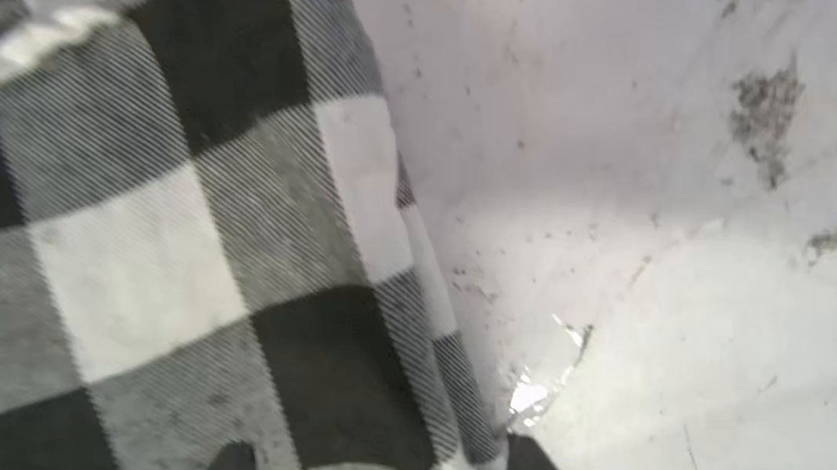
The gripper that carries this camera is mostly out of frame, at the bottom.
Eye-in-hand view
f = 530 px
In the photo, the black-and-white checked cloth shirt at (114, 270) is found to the left of the gripper.
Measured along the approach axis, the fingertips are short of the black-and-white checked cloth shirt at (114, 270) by 40 mm.
